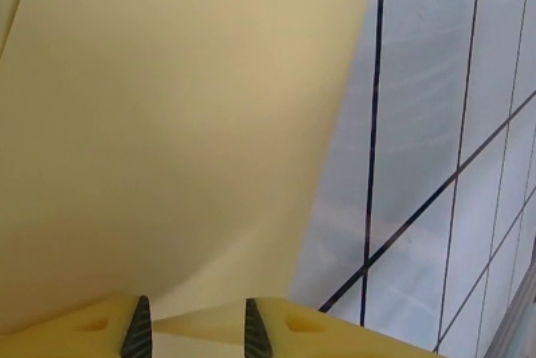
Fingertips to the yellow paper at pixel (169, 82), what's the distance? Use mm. Approximately 42 millimetres.
